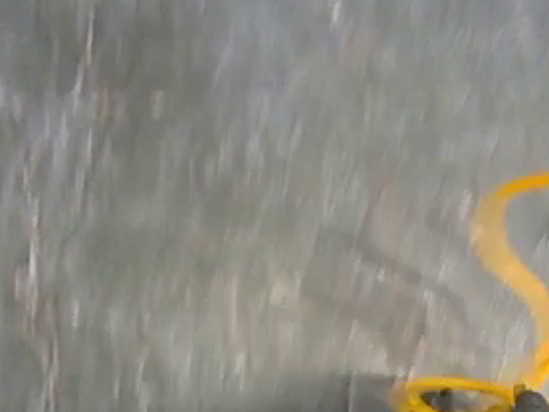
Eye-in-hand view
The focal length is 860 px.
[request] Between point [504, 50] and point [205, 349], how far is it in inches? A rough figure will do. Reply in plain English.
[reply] That's roughly 3 inches.
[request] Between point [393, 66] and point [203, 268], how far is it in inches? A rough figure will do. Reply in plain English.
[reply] That's roughly 2 inches.
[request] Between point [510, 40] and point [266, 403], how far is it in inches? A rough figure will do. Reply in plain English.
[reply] That's roughly 3 inches.
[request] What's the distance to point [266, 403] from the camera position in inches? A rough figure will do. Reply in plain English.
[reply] Point [266, 403] sits about 6 inches away.
